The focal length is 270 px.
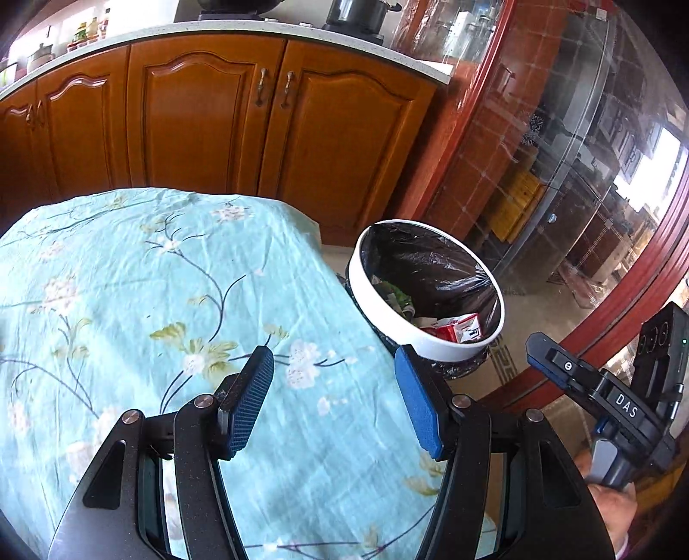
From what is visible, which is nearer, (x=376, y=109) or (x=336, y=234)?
(x=376, y=109)

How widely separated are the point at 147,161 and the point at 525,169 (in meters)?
1.410

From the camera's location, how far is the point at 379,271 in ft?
1.223

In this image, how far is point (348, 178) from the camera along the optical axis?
2.675 ft

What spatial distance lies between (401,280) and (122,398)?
1.197 ft

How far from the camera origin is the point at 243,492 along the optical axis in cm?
12.6

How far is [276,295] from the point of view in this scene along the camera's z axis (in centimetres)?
24.8

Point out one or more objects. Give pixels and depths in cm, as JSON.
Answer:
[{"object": "white bin", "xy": [443, 347], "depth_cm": 22.3}]

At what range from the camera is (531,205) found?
2.737ft

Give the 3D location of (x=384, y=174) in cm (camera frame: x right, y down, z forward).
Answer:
(17.5, -35.7, 81.4)

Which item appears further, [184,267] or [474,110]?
[474,110]

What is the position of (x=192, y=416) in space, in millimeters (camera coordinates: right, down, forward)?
(-42, 40, 66)

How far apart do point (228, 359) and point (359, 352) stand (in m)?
0.111

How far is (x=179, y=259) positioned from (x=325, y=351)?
0.176 metres

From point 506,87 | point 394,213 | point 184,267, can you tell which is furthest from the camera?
point 394,213

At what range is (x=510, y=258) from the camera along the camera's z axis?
1014 millimetres

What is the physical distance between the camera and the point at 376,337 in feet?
0.800

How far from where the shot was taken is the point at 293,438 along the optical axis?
163mm
